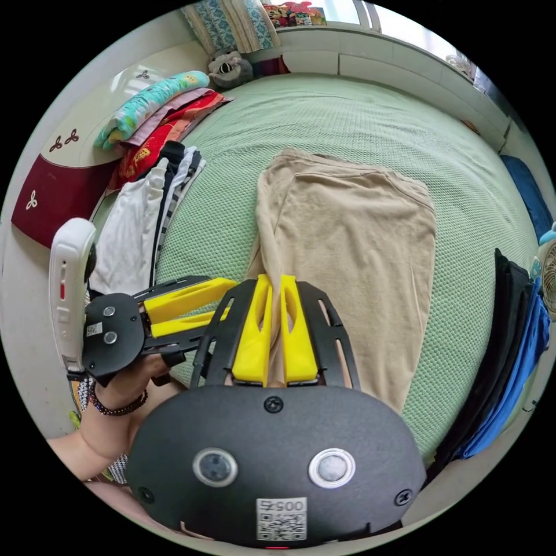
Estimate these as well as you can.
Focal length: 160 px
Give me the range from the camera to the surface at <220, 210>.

250 mm

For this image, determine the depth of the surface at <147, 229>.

214 mm

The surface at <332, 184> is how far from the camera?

208 mm

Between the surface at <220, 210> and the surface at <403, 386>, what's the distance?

376 mm

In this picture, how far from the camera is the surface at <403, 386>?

142 mm

